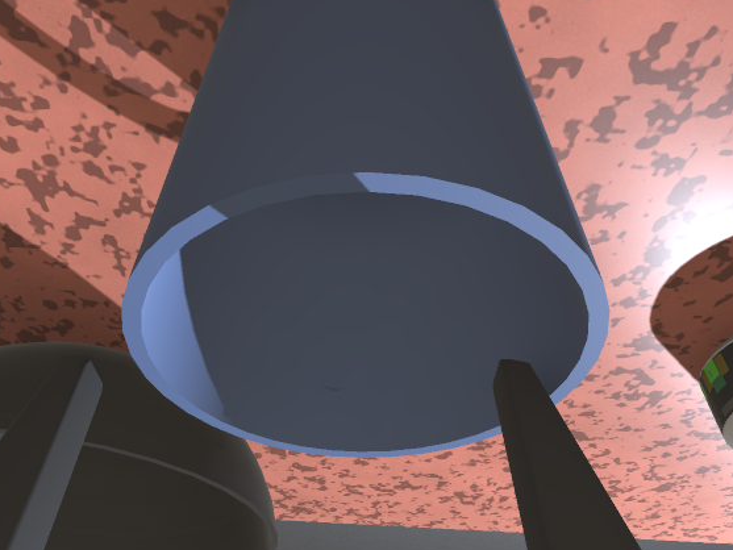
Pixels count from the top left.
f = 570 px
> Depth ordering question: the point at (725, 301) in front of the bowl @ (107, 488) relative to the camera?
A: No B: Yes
B
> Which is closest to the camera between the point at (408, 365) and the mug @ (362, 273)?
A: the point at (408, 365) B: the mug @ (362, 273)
A
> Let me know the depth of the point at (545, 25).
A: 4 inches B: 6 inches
B
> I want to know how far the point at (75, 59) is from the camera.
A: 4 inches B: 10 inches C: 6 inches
C
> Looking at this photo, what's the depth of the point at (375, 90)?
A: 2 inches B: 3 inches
B
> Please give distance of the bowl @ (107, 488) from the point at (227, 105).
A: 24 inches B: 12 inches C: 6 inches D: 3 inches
B
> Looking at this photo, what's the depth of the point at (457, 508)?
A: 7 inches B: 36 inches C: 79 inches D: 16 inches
D
